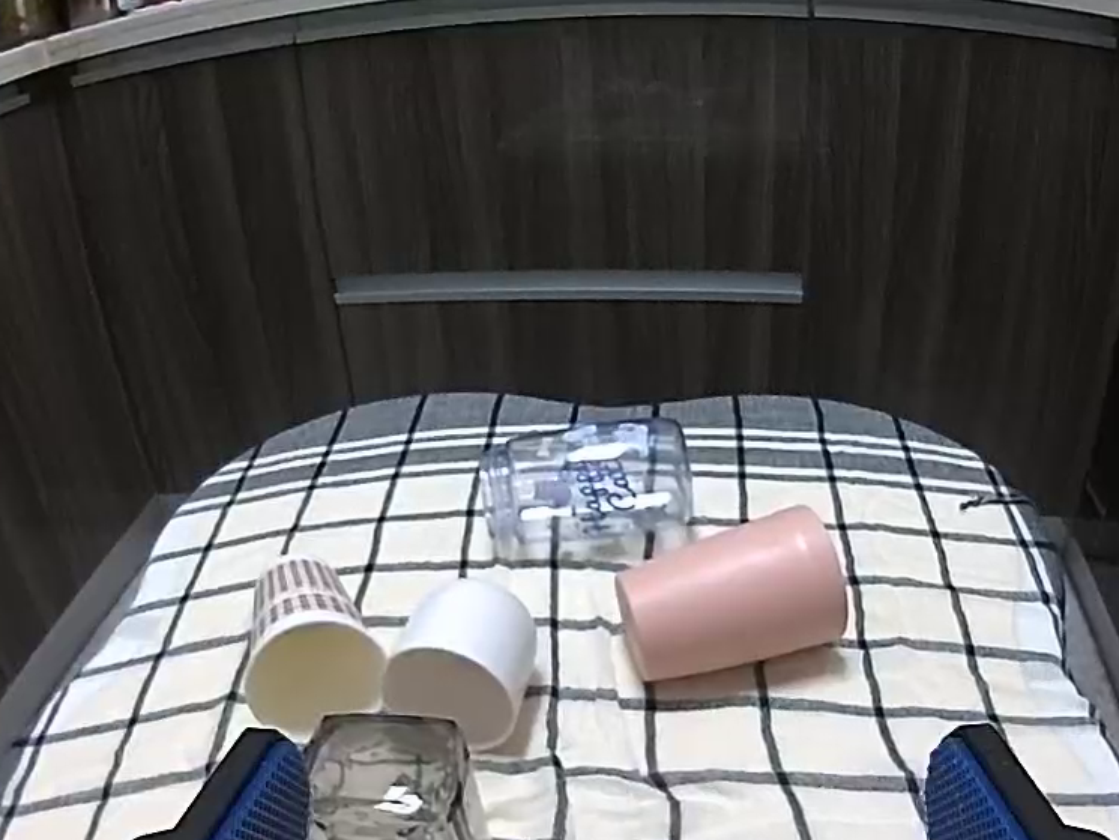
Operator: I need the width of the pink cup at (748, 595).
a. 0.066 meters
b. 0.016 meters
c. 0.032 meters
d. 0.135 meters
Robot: a. 0.066 meters
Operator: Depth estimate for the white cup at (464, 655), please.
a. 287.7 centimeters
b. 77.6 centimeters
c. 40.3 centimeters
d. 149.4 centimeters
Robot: c. 40.3 centimeters
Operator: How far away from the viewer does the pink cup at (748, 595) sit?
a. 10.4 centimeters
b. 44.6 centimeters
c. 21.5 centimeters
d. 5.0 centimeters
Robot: b. 44.6 centimeters
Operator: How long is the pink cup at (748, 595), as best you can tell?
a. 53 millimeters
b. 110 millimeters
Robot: b. 110 millimeters
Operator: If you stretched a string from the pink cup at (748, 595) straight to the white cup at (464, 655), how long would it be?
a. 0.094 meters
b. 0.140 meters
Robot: b. 0.140 meters
